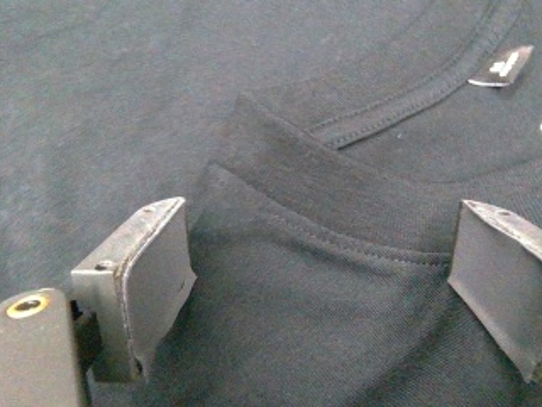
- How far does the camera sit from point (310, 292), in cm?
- 9.3 cm.
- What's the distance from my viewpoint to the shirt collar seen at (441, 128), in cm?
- 11.4 cm.
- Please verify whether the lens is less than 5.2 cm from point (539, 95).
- Nope.
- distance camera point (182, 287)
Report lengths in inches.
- 3.5 in.
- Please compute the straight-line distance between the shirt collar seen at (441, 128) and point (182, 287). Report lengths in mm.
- 91 mm.
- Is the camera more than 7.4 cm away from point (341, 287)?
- Yep.
